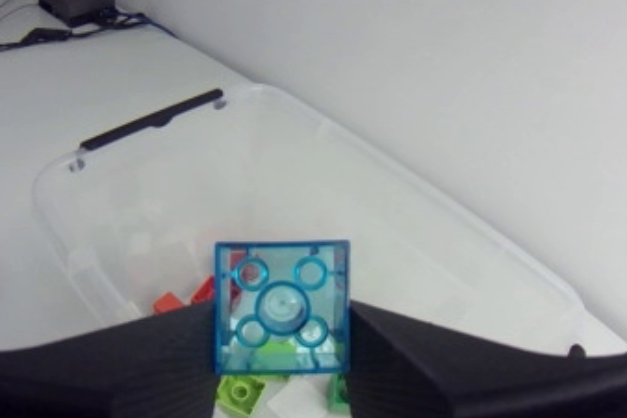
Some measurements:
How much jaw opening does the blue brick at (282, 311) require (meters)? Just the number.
0.031
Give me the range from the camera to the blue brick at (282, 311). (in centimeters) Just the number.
9.2
